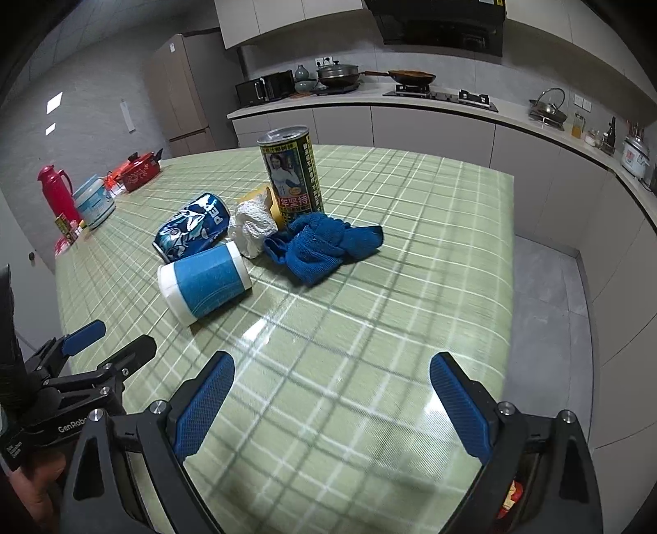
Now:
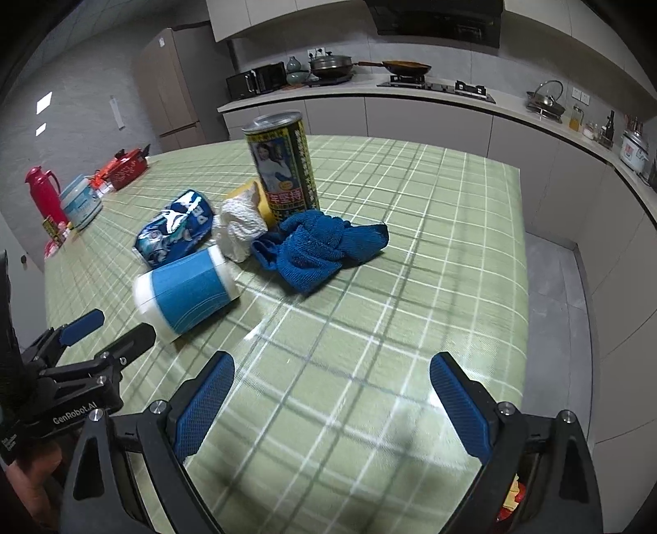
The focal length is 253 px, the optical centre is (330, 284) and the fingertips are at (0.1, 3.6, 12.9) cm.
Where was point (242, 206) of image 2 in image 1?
[256, 208]
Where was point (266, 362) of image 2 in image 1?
[273, 343]
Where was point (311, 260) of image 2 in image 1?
[315, 255]
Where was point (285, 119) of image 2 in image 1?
[294, 134]
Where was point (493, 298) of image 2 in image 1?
[477, 291]
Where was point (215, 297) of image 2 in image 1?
[231, 286]
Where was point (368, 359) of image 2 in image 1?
[363, 340]
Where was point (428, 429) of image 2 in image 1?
[414, 401]
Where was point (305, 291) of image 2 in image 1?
[309, 282]
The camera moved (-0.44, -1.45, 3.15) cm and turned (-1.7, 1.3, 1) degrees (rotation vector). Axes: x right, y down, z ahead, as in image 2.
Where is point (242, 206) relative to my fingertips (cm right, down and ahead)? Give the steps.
In image 1: (256, 208)
Lens distortion: small
With the camera's turn undone = (256, 208) rotated by (1.7, -1.3, -1) degrees = (248, 201)
Shift in x = 248 - 242 = 6 px, too small to triangulate
Depth: about 21.1 cm
Right of the camera: about -8.0 cm
Down from the camera: about -7.1 cm
Offset = (right, down, depth) - fingertips = (-8.0, -7.1, 21.1) - (0.1, 3.6, 12.9) = (-8.1, -10.7, 8.2) cm
Would the fingertips close on that exact spot? no
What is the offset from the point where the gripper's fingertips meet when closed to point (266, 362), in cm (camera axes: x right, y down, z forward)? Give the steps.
In image 1: (273, 343)
Lens distortion: too large to triangulate
Depth: about 18.5 cm
Right of the camera: about -5.0 cm
Down from the camera: about 6.1 cm
Offset = (right, down, depth) - fingertips = (-5.0, 6.1, 18.5) - (0.1, 3.6, 12.9) = (-5.1, 2.5, 5.6) cm
Would the fingertips close on that exact spot? no
